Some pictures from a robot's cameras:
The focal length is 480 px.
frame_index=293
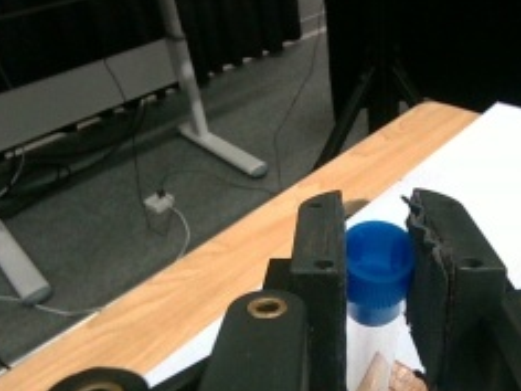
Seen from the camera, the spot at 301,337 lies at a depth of 6.3 centimetres.
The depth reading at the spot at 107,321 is 39.2 centimetres.
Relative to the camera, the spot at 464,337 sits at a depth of 7.2 centimetres.
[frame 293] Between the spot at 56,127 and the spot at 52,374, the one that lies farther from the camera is the spot at 56,127.
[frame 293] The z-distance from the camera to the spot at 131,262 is 140.1 centimetres.
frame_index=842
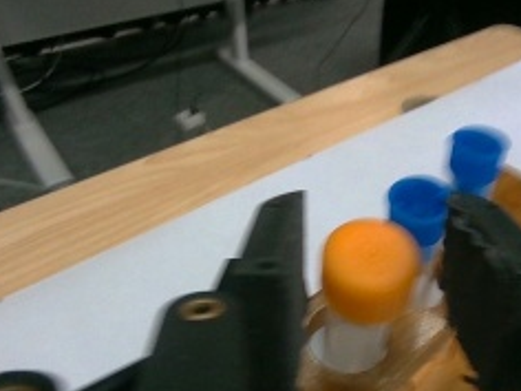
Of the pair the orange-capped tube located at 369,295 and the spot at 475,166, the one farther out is the spot at 475,166.
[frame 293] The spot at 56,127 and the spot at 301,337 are 169.4 centimetres apart.
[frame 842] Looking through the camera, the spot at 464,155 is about 13.0 centimetres away.
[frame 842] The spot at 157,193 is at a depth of 35.1 centimetres.
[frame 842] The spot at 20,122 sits 152.6 centimetres from the camera.
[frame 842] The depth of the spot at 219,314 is 6.9 centimetres.
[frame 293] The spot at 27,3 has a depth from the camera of 176.2 centimetres.
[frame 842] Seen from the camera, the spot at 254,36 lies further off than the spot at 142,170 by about 171.7 centimetres.
